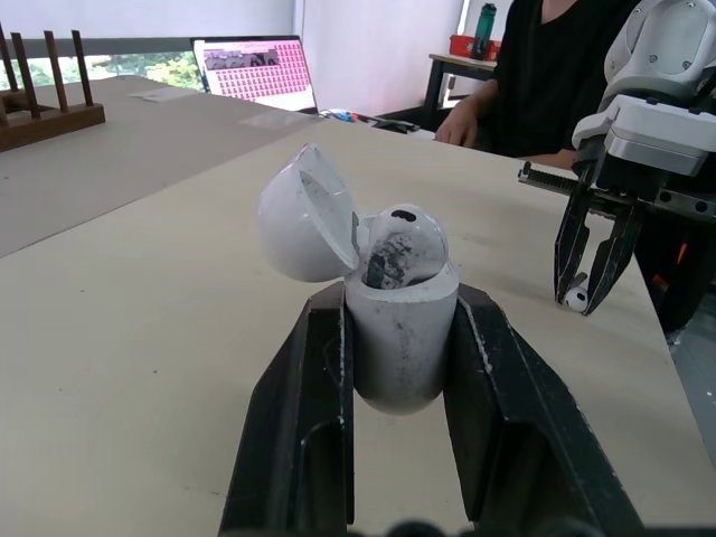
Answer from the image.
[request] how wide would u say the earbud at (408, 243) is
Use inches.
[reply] 0.6 inches
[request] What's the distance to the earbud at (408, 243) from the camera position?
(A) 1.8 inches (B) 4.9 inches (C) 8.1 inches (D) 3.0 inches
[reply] (D) 3.0 inches
